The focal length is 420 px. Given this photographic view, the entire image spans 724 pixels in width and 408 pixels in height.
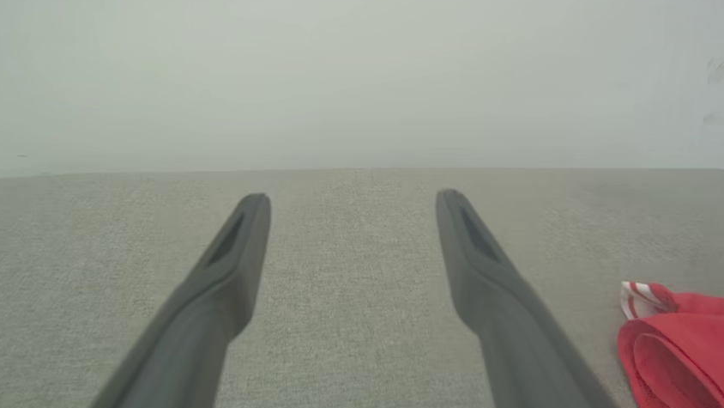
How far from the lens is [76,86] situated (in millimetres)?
558

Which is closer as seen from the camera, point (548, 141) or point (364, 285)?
point (364, 285)

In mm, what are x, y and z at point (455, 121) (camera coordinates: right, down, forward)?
(145, -130, 650)

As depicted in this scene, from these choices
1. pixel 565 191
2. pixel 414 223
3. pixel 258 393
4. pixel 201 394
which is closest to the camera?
pixel 201 394

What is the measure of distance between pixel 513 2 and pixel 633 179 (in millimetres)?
287

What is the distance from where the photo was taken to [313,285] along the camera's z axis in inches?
11.83

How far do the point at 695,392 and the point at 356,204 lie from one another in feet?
0.894

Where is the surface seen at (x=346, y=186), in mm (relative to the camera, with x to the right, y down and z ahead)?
(-16, -19, 429)

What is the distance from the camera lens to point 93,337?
0.837ft

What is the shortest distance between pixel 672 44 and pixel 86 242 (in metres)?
0.812

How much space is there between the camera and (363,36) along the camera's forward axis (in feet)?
1.854

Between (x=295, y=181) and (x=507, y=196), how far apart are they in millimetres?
214

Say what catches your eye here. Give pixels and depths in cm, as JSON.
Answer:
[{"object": "pale wall", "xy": [374, 7], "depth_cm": 54.7}]

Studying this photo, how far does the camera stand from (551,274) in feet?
1.057

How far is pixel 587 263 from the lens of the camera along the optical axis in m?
0.337

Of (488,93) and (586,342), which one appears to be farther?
(488,93)

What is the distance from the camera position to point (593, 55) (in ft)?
2.035

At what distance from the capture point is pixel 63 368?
0.238 metres
